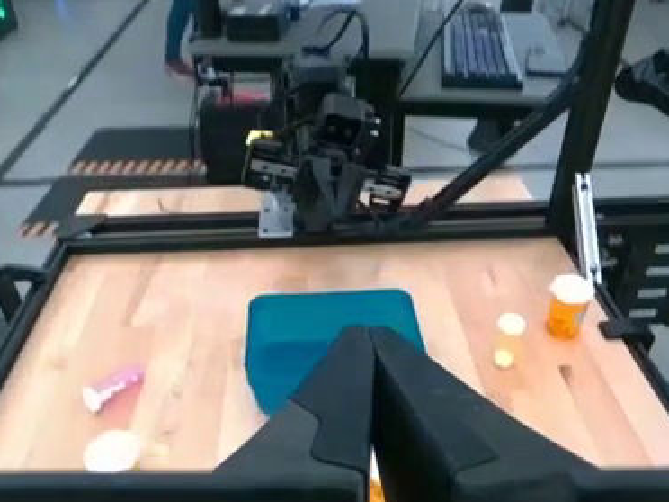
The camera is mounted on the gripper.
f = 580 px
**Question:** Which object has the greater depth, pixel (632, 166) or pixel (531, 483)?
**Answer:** Pixel (632, 166)

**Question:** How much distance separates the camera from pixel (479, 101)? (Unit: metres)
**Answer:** About 1.12 m

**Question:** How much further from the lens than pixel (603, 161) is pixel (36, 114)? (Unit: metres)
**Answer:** About 0.48 m

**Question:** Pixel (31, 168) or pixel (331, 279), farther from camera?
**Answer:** Pixel (31, 168)

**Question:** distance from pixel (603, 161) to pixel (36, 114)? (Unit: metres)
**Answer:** About 3.10 m

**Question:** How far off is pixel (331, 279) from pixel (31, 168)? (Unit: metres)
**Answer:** About 2.55 m

